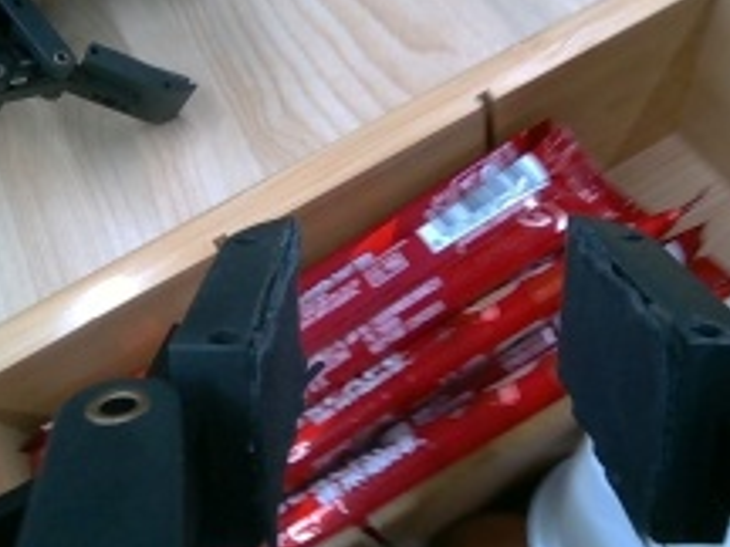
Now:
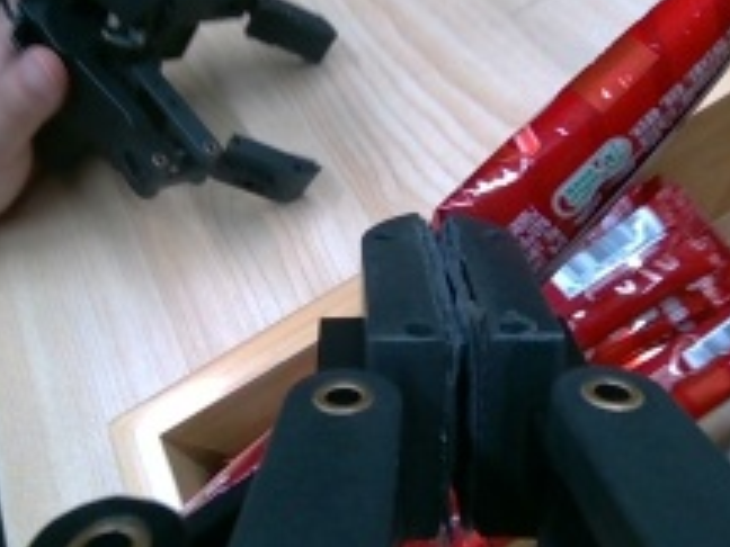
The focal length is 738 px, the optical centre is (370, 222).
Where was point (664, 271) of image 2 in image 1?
[544, 225]
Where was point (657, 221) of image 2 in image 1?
[540, 169]
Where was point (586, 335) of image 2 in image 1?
[455, 297]
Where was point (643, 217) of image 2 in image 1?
[526, 165]
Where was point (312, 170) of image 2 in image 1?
[186, 88]
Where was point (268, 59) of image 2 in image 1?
out of view
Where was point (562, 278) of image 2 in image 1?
[430, 230]
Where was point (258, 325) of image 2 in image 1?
[119, 260]
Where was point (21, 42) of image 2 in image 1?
out of view
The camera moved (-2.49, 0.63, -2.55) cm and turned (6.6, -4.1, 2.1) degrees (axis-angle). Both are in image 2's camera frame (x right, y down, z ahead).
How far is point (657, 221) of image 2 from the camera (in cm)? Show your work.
In image 1: (540, 169)
Lens distortion: small
With the camera's turn undone = (540, 169) rotated by (-6.6, 4.1, -2.1) degrees = (596, 247)
Parallax in x = 596 - 657 = -61 px
Pixels from centre = 596 - 370 = 226 px
Depth = (focal length * move right - pixels from centre * move ahead) / parallax = (738 * (-2.49) - 226 * (-2.55)) / (-61) = (-1837.62 - (-576.3)) / (-61) = -1261.32 / (-61) = 20.7 cm
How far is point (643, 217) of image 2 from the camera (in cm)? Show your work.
In image 1: (526, 165)
Lens distortion: small
With the camera's turn undone = (526, 165) rotated by (-6.6, 4.1, -2.1) degrees = (581, 243)
Parallax in x = 581 - 643 = -62 px
Pixels from centre = 581 - 370 = 211 px
Depth = (focal length * move right - pixels from centre * move ahead) / parallax = (738 * (-2.49) - 211 * (-2.55)) / (-62) = (-1837.62 - (-538.05)) / (-62) = -1299.57 / (-62) = 21.0 cm
